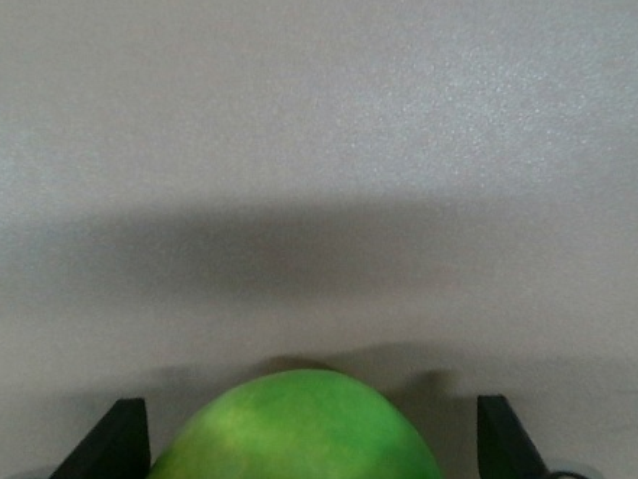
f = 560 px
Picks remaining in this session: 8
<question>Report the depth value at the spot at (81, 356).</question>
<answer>roughly 18.6cm</answer>
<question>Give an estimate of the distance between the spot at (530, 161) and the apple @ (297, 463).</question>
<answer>roughly 10.6cm</answer>
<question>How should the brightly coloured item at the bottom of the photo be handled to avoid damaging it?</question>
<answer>Grip it gently and evenly</answer>
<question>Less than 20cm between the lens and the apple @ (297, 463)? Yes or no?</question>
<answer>yes</answer>
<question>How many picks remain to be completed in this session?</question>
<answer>8 picks</answer>
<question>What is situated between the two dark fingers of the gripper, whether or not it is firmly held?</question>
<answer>A smooth, rounded green object</answer>
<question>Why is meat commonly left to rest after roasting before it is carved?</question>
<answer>Resting helps the meat retain its juices when it is carved.</answer>
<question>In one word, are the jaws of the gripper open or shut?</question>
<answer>Open</answer>
